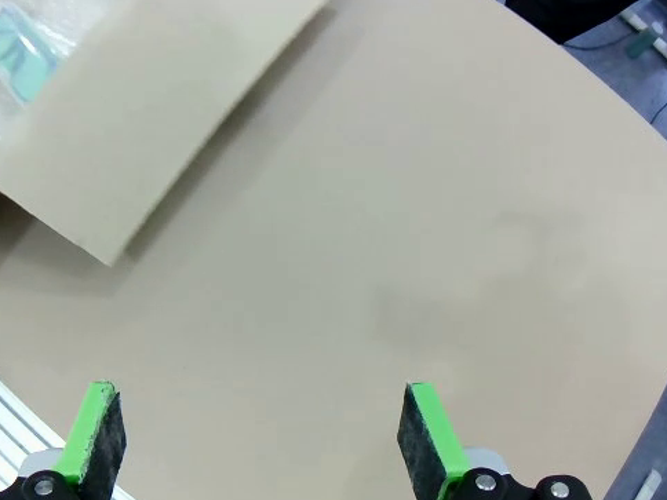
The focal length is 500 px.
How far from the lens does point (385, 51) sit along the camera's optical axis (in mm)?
446

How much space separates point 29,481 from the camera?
78 mm

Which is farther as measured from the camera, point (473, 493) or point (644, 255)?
point (644, 255)

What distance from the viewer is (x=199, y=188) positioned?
16.13 inches

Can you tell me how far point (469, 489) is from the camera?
90 millimetres

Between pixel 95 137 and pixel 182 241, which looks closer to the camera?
pixel 95 137

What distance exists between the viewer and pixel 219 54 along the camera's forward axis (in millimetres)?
343

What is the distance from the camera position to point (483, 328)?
408mm

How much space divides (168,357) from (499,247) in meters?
0.295

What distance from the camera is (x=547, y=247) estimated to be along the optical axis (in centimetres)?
42.6

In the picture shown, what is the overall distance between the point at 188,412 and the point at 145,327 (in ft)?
0.257

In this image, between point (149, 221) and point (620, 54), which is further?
point (620, 54)

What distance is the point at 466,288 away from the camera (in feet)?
1.353

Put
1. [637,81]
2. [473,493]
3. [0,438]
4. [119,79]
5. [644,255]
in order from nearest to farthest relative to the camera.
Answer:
[473,493], [119,79], [0,438], [644,255], [637,81]

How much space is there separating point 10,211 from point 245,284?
0.773 ft

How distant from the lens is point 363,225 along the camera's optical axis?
0.414 meters

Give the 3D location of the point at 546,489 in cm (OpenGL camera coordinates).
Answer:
(4.5, -4.9, -8.9)

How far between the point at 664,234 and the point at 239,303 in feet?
1.408

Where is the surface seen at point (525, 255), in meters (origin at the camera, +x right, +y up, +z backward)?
(0.171, -0.004, -0.423)

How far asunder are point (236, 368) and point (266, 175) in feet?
0.529

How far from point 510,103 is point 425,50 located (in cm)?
9.6

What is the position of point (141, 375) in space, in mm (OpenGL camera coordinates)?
(-157, -103, -380)

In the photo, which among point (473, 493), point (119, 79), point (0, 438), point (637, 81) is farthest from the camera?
point (637, 81)
